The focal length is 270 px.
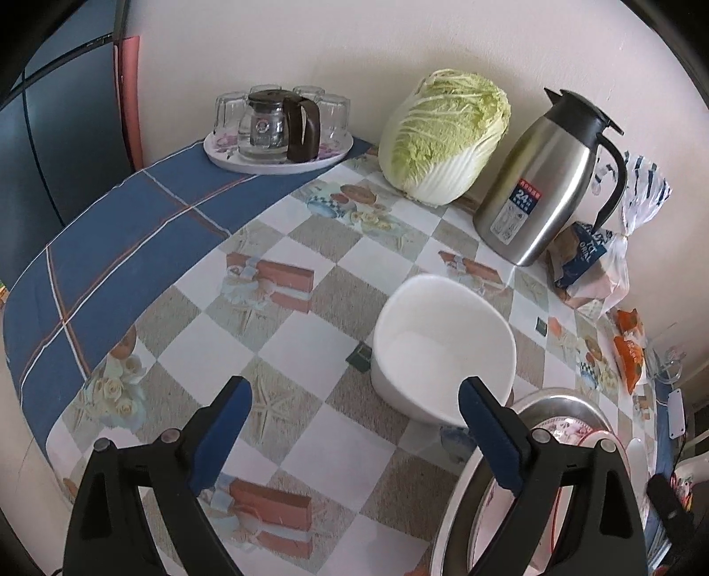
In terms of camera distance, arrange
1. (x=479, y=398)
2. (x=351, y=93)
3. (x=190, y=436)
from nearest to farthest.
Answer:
(x=190, y=436)
(x=479, y=398)
(x=351, y=93)

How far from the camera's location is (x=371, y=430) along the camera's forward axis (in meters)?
0.192

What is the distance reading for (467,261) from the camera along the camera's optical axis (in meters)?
0.327

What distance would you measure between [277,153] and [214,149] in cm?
12.6

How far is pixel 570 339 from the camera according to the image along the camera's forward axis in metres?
0.292

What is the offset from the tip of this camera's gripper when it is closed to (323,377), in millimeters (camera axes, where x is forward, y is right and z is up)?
(79, -24, -23)

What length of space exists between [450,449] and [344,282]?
184mm

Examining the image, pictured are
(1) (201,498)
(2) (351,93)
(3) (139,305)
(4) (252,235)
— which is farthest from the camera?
(2) (351,93)

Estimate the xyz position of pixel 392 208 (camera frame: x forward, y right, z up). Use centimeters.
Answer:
(35.5, 5.4, 13.2)

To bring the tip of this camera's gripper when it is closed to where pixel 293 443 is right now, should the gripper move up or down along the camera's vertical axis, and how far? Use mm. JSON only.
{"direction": "down", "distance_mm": 65}

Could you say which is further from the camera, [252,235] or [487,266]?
[487,266]

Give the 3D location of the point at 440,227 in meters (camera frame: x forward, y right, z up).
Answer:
(0.357, 0.122, 0.108)

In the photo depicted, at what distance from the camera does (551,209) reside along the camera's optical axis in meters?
0.277

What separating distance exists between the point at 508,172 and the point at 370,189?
0.203 metres

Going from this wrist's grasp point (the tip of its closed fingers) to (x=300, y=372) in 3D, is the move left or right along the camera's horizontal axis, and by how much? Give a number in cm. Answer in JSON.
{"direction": "left", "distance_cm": 4.2}

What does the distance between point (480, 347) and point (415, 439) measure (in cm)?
9.3

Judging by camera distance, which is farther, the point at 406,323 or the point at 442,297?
the point at 406,323

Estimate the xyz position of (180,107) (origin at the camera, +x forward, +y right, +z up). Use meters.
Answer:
(0.605, -0.598, 0.683)

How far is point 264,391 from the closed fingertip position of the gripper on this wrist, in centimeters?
9.7

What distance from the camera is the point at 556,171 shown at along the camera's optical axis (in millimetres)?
244

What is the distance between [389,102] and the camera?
404 mm

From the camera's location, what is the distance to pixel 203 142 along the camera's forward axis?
392mm

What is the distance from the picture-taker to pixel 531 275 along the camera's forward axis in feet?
1.143

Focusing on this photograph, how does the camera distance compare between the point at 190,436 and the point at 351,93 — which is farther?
the point at 351,93

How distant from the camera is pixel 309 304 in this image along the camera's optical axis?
0.803 feet

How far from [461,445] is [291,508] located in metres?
0.145

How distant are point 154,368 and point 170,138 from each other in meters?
1.061
